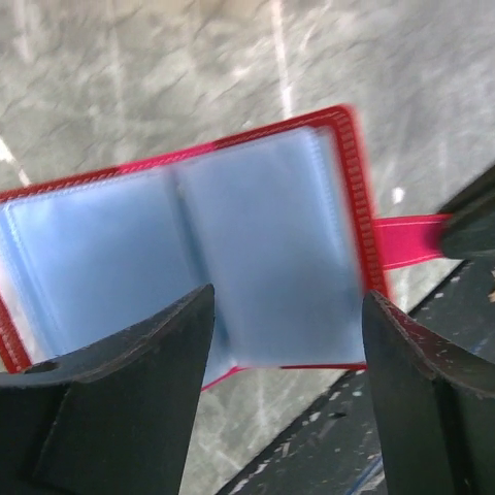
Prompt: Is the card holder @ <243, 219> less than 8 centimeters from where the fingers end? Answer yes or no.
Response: Yes

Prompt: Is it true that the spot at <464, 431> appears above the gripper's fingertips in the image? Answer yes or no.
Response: No

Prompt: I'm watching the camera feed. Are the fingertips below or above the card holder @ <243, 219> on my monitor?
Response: Below

